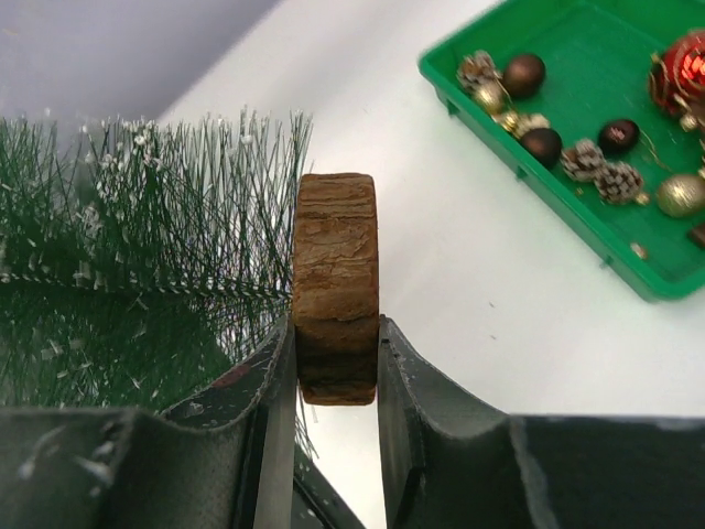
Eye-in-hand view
Q1. Estimate how far the spot at pixel (436, 122) lies from the spot at pixel (479, 397) in the physical scene. A rough figure will do. Tell me briefly.
A1. distance from the spot at pixel (479, 397) to the spot at pixel (436, 122) is roughly 330 millimetres

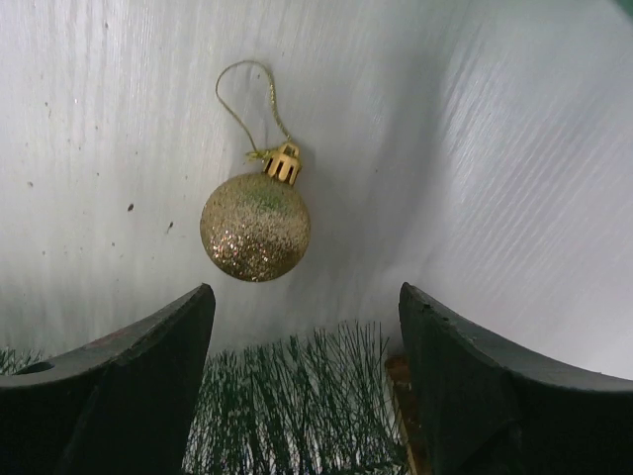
Q2. Estimate how far the spot at pixel (434, 181) lies from the spot at pixel (178, 270) in the physical scene. A rough figure will do. Tell me briefly.
A2. distance from the spot at pixel (178, 270) to the spot at pixel (434, 181) is roughly 114 millimetres

